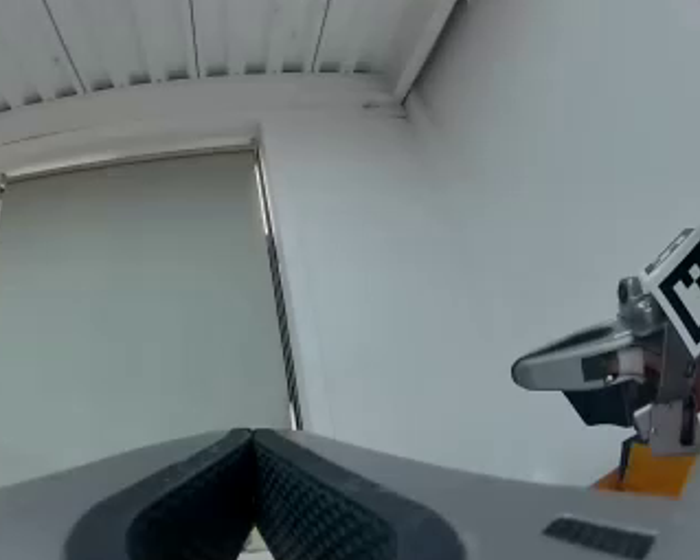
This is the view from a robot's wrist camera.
Query: What is the direct line distance between the spot at column 457, row 20 and the spot at column 266, row 339? Give it in metres. No need to be exact. Digits only.
Result: 2.0
Query: Estimate how far from the lens the spot at column 457, row 20 is. Give it in metres. No need to be exact. Digits only.
Result: 1.6
Query: The spot at column 422, row 451 and the spot at column 306, row 354: distance? Give it in metres. No need to be exact. Digits only.
Result: 0.7
Query: i need the depth for the spot at column 422, row 451
Give it in metres. No need to be exact. Digits only.
Result: 1.5
Query: Can you tell if the spot at column 27, row 207 is closer to the camera than the spot at column 148, row 12?
Result: No.
